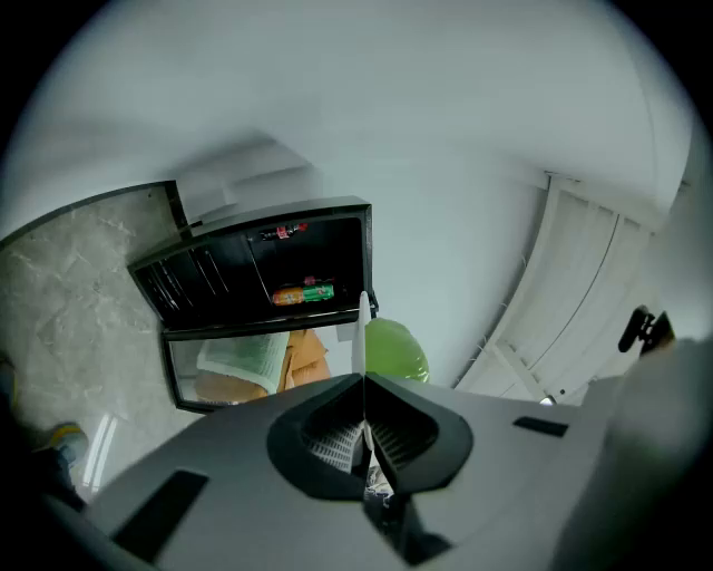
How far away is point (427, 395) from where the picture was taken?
65 mm
